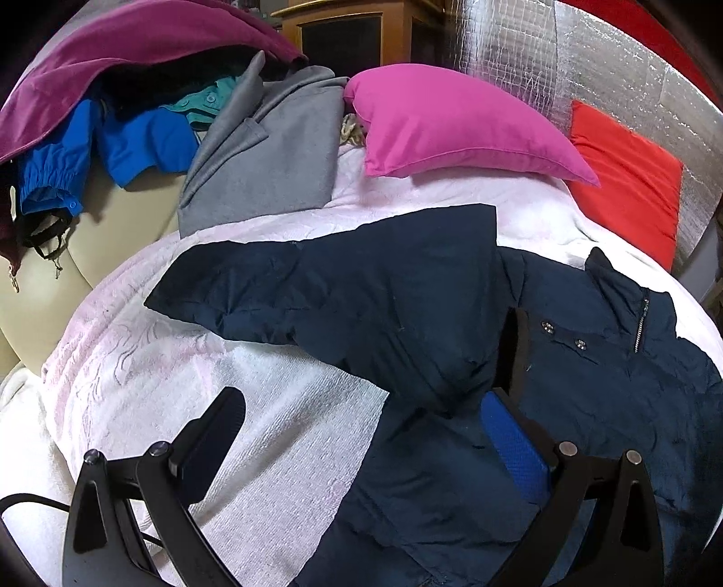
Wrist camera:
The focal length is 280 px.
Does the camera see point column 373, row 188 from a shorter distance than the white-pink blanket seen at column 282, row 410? nope
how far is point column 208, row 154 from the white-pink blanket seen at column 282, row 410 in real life roughly 17.3in
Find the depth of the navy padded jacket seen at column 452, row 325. roughly 6.3in
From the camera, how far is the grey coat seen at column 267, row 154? roughly 15.3in
